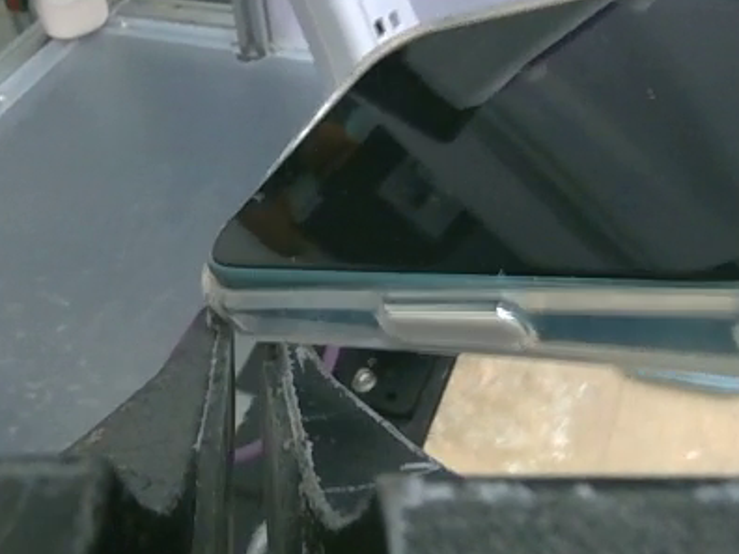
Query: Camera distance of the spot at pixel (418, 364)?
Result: The spot at pixel (418, 364) sits about 540 mm away.
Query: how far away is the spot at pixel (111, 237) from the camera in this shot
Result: Around 636 mm.
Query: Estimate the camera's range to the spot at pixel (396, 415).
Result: Somewhere near 515 mm.
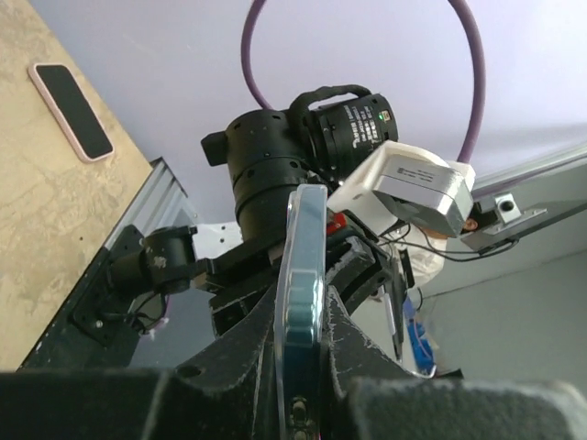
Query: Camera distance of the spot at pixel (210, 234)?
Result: The spot at pixel (210, 234) sits about 554 mm away.
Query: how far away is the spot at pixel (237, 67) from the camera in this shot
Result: Around 699 mm.
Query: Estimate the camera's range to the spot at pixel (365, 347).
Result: Somewhere near 83 mm.
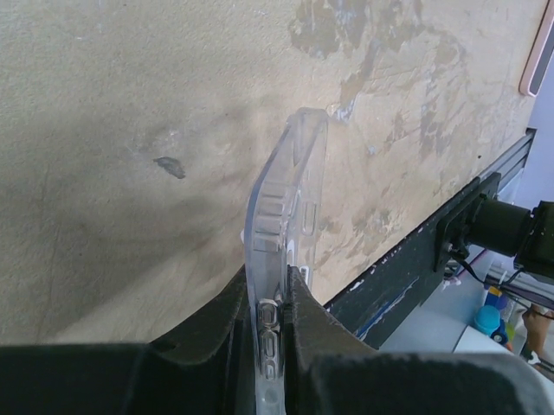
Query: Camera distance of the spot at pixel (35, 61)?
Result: The spot at pixel (35, 61) sits about 101 mm away.
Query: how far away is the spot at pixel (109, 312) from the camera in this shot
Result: Around 142 mm.
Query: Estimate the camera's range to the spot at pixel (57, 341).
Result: Somewhere near 131 mm.
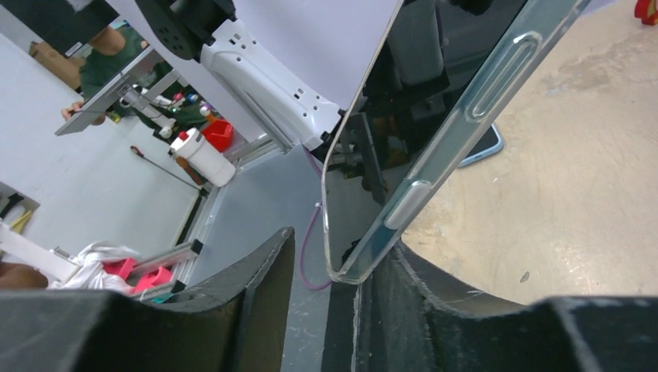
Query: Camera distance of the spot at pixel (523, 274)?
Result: The spot at pixel (523, 274) sits about 358 mm away.
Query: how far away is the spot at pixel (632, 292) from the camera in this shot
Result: Around 296 mm.
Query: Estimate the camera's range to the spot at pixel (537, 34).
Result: Somewhere near 66 mm.
